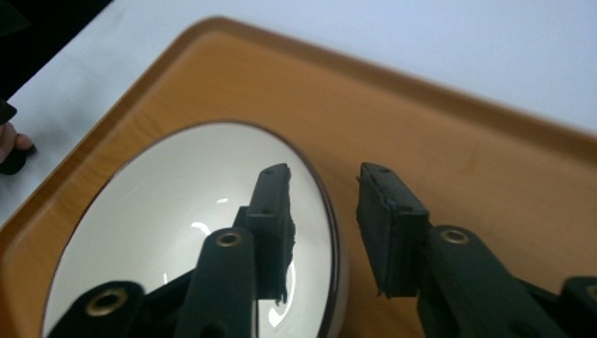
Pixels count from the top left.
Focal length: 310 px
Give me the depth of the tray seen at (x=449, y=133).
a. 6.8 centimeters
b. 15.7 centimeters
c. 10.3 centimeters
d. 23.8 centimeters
b. 15.7 centimeters
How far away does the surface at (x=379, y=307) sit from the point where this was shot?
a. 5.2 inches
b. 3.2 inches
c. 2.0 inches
a. 5.2 inches
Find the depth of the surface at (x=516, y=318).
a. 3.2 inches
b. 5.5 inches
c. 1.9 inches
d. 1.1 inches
c. 1.9 inches
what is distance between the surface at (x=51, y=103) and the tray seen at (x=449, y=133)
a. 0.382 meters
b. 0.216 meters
a. 0.382 meters
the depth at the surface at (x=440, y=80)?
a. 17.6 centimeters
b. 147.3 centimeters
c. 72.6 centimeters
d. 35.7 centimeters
a. 17.6 centimeters
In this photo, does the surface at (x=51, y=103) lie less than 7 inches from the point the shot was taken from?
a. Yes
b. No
b. No
